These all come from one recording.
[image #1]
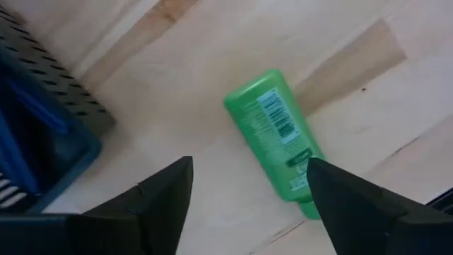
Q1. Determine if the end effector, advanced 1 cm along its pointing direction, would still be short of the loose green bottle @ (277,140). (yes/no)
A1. Yes.

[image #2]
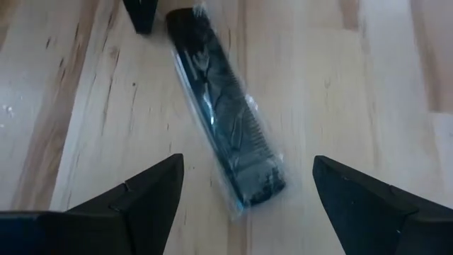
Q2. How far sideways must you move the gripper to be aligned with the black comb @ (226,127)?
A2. 1.1 cm left.

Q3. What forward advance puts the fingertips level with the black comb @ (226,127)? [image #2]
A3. 2.2 cm.

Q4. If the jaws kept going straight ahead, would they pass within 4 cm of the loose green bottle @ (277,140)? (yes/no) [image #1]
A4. Yes.

